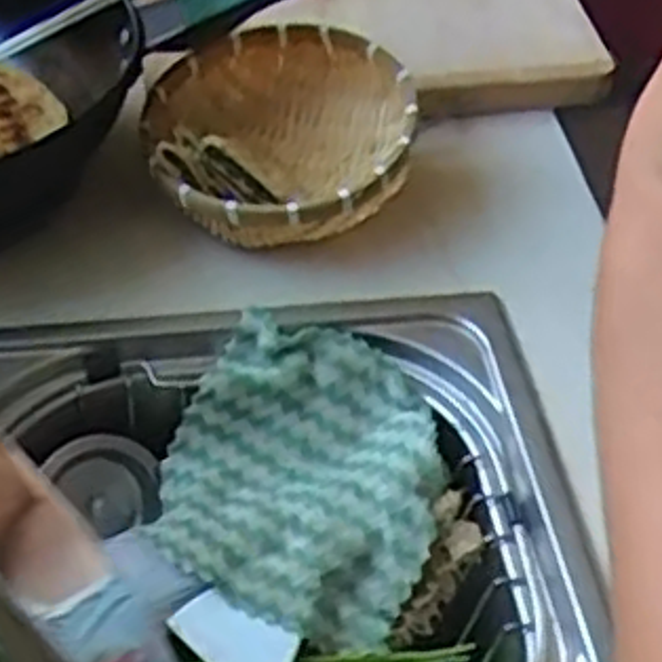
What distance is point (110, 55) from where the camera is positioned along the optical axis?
0.838 m

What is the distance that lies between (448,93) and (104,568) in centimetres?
39.7

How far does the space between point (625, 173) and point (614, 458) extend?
0.329ft

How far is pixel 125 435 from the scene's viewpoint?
682mm

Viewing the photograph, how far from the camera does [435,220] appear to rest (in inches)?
30.20

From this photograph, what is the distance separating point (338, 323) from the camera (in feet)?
2.276

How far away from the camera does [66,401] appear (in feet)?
2.204

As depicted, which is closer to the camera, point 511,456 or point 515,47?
point 511,456

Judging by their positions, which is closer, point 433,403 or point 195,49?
point 433,403

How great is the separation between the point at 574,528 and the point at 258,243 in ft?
0.836

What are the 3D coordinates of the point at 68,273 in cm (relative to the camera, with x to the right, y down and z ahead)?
(-18.3, -4.1, 81.5)

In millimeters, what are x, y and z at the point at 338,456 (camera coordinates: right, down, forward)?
(4, 72, 678)

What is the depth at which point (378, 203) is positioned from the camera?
720 millimetres

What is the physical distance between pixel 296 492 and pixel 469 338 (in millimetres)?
134

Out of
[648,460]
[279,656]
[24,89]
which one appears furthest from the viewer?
[24,89]

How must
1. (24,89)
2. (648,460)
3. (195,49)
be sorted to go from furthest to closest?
(24,89)
(195,49)
(648,460)

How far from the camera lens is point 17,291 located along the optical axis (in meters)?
0.803

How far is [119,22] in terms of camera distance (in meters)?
0.808

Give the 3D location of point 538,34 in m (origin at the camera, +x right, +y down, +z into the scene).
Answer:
(0.159, -0.227, 0.925)

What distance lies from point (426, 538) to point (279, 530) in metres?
0.081

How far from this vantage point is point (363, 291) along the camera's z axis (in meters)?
0.719

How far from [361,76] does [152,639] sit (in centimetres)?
39.0

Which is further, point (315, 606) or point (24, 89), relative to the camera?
point (24, 89)
